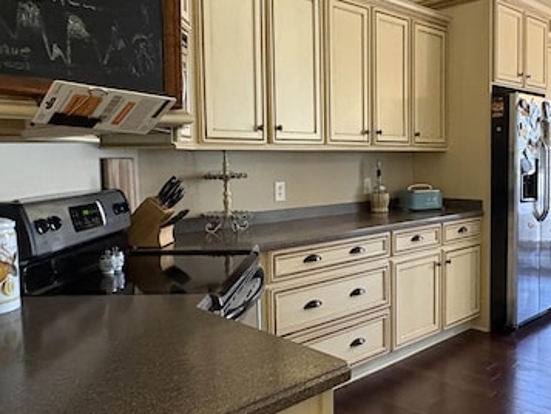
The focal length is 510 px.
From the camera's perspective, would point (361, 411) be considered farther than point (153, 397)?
Yes

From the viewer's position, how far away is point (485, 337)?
349 centimetres

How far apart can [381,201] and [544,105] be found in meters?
1.46

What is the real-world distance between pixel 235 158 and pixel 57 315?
5.96 ft

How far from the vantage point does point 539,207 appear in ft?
11.8

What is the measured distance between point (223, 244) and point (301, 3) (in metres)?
1.46

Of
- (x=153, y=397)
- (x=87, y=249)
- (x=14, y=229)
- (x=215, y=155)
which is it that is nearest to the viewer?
(x=153, y=397)

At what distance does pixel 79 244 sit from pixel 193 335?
832mm

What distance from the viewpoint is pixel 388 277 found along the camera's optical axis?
3.02m

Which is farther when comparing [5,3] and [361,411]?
[361,411]

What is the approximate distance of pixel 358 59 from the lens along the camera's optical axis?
3.17 m

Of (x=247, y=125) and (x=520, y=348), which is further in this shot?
(x=520, y=348)

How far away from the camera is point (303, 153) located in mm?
3367

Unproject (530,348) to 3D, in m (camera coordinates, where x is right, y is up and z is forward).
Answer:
(1.71, -0.95, 3.21)

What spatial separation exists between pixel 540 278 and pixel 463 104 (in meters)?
1.47

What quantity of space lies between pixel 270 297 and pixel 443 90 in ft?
7.39

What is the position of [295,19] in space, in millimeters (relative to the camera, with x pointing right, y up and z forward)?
(122, 1056, 2859)

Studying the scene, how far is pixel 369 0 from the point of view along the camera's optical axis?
10.5ft

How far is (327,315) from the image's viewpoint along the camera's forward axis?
2.73 m

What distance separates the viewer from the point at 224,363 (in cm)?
98

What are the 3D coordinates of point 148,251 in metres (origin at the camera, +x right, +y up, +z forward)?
(-0.52, -0.18, 2.27)

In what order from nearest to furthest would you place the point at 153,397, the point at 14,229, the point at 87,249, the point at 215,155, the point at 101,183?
the point at 153,397
the point at 14,229
the point at 87,249
the point at 101,183
the point at 215,155

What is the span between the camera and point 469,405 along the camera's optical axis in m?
2.54
